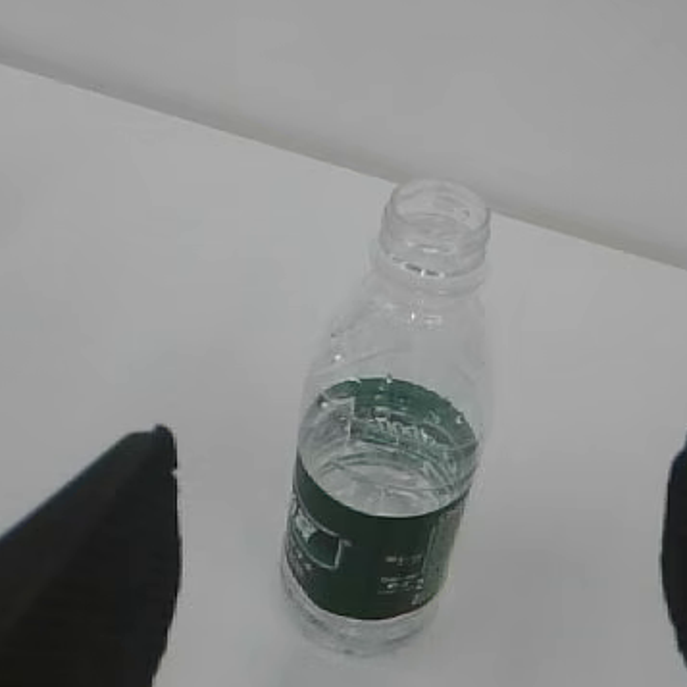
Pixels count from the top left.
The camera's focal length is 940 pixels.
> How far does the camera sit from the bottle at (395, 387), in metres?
approximately 0.27 metres
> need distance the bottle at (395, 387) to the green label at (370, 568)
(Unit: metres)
approximately 0.07 metres
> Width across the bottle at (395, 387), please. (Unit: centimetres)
approximately 6 centimetres
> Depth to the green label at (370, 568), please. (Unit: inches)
approximately 12 inches
